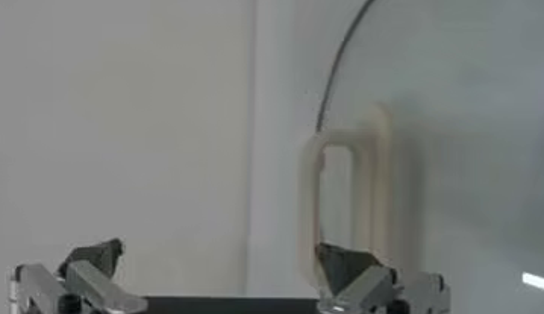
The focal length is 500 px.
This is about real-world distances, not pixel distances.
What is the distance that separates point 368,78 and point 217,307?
22.7cm

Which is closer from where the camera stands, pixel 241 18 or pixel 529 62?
pixel 529 62

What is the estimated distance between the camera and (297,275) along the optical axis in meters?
0.483

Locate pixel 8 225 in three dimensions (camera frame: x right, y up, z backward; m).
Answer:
(-0.315, -0.082, -0.562)

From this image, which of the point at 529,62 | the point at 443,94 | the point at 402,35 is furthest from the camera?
the point at 402,35

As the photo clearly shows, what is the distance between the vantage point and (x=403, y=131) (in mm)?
309

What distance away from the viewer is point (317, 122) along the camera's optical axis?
437 millimetres

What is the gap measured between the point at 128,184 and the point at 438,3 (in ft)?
1.415

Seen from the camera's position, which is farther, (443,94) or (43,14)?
(43,14)

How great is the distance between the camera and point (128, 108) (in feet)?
1.939

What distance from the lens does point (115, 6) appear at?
578 millimetres

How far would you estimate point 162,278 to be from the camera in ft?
2.022

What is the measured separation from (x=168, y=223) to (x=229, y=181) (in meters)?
0.092

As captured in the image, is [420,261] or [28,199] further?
[28,199]

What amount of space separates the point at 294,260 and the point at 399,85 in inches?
9.16

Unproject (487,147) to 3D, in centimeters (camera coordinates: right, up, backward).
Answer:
(10.1, 0.5, -25.3)

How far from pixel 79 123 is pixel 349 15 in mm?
356

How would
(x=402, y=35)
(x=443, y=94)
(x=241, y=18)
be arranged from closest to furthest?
(x=443, y=94)
(x=402, y=35)
(x=241, y=18)

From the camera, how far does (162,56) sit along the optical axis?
1.962ft

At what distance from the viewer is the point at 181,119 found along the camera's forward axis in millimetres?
610

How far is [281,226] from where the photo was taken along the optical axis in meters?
0.528

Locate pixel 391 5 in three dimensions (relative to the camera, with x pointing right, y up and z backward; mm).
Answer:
(74, 95, -319)

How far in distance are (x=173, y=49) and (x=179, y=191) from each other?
17.7 centimetres
